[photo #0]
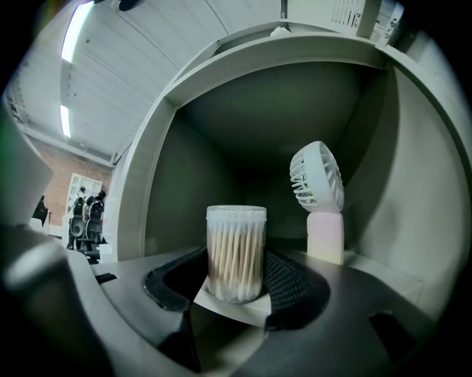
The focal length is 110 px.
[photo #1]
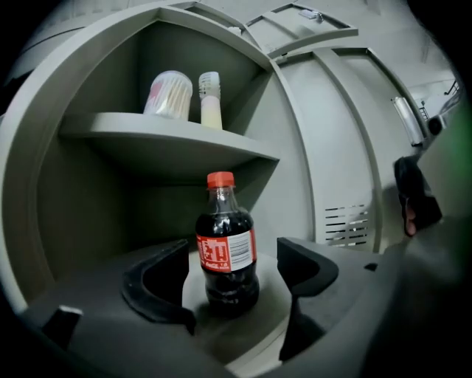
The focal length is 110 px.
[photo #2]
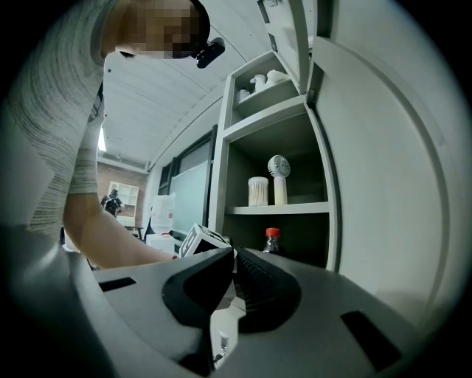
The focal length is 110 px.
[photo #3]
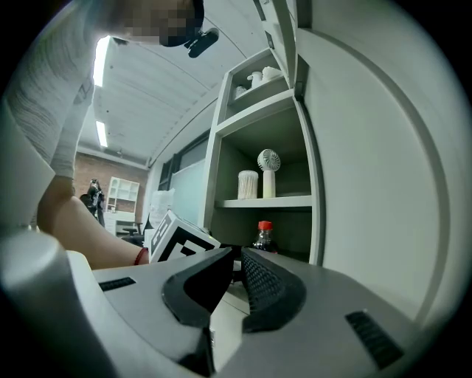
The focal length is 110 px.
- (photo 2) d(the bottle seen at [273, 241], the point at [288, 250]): 406 millimeters.
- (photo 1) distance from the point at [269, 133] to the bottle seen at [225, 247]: 217 millimeters.
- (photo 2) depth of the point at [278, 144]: 369 millimeters.
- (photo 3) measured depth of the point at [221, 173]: 366 millimeters.
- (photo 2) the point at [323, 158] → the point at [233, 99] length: 447 millimeters.
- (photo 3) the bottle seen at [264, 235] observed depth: 229 millimeters.
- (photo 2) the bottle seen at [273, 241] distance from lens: 216 millimeters.
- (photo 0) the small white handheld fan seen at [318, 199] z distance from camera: 68 millimeters.
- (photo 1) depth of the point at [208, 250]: 88 millimeters.
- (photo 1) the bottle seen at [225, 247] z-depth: 85 millimeters.
